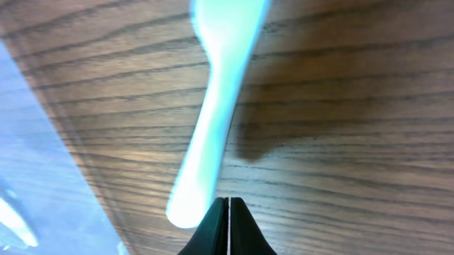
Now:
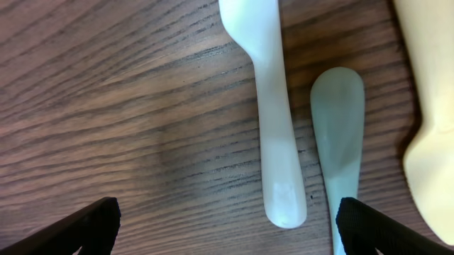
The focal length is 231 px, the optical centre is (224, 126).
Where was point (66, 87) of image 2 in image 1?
[350, 150]
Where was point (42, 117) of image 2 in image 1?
[285, 165]
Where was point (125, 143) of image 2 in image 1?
[371, 217]
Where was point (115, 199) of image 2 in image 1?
on the gripper
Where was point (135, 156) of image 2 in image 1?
[369, 230]
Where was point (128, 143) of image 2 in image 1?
[374, 218]
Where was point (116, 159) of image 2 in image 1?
[343, 225]
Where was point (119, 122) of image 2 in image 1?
[384, 200]
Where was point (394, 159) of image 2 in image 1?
out of view
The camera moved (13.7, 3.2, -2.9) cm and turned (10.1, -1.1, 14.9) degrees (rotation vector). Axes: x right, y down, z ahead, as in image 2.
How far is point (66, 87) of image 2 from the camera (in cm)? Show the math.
Match in image 1: (350, 150)
Lens distortion: small
Without the rotation = (350, 150) rotated by (-10.1, 1.1, -14.9) degrees = (366, 157)
Disparity in x = 366 - 66 = 300 px
Pixels from centre = 366 - 224 = 142 px
Depth = (focal length × move right - pixels from centre × move ahead) / disparity = (231 × 13.7 - 142 × (-2.9)) / 300 = (3164.7 - (-411.8)) / 300 = 3576.5 / 300 = 11.9 cm
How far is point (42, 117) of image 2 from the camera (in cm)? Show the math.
Match in image 1: (285, 165)
Lens distortion: small
Without the rotation = (285, 165) rotated by (-10.1, 1.1, -14.9) degrees = (306, 190)
Disparity in x = 306 - 42 = 264 px
Pixels from centre = 306 - 224 = 82 px
Depth = (focal length × move right - pixels from centre × move ahead) / disparity = (231 × 13.7 - 82 × (-2.9)) / 264 = (3164.7 - (-237.8)) / 264 = 3402.5 / 264 = 12.9 cm
